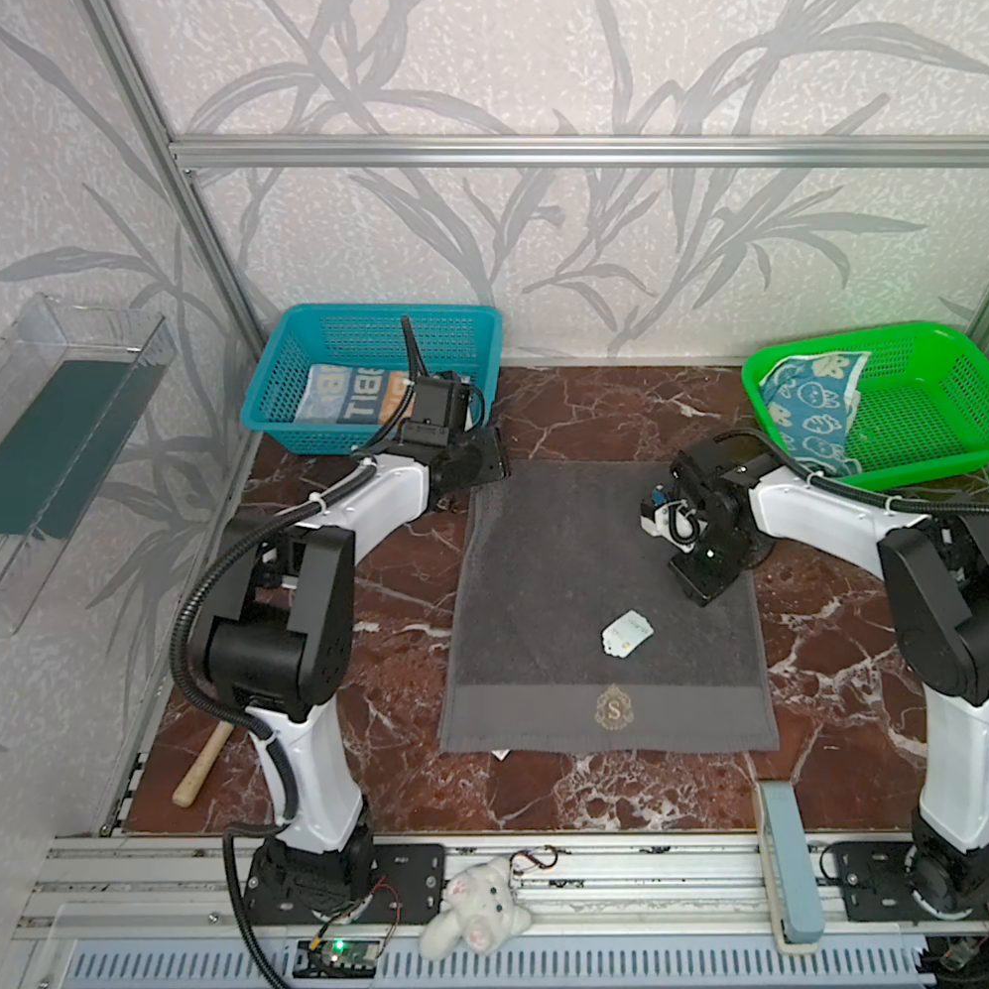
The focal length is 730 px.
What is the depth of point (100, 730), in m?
0.859
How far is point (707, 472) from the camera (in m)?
0.816
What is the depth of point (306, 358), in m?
1.197
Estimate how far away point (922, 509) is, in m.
0.574
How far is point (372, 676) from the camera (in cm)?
90.0
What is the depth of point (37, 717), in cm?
76.5
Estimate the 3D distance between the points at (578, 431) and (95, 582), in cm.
66.4
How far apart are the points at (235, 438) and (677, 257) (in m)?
0.766
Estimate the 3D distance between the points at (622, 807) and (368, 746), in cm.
29.8
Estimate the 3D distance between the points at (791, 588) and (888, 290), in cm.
53.1
